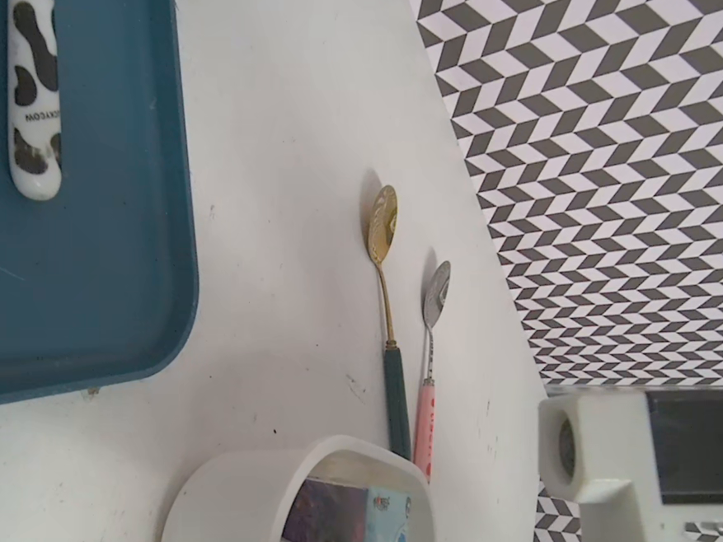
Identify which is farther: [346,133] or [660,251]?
[660,251]

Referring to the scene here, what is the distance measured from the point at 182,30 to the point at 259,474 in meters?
0.186

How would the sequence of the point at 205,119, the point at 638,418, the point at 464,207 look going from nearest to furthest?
the point at 638,418 → the point at 205,119 → the point at 464,207

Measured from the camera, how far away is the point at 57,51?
0.190m

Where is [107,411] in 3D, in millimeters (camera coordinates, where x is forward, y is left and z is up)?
(193, 97, -50)

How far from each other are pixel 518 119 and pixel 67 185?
48.0cm

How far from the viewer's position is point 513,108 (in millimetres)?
580

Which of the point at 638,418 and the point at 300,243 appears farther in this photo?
the point at 300,243

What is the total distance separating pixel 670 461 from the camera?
176 mm

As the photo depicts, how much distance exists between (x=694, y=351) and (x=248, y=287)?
0.748 m

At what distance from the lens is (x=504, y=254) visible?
73.7 cm

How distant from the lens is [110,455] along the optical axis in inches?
7.52

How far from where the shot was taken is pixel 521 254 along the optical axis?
0.730 metres

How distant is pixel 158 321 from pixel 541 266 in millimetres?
603

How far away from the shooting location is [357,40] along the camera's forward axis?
42.0cm

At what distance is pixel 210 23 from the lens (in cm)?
27.6

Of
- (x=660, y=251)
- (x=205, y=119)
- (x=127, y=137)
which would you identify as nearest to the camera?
(x=127, y=137)

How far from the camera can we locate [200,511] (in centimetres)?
19.8

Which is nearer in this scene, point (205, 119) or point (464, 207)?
point (205, 119)

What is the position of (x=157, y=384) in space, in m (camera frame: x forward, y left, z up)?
(0.218, 0.085, -0.045)

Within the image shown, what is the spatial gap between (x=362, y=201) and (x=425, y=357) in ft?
0.500

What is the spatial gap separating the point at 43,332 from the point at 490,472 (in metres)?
0.579

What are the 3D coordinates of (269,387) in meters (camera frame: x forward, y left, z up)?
(0.289, 0.049, -0.059)
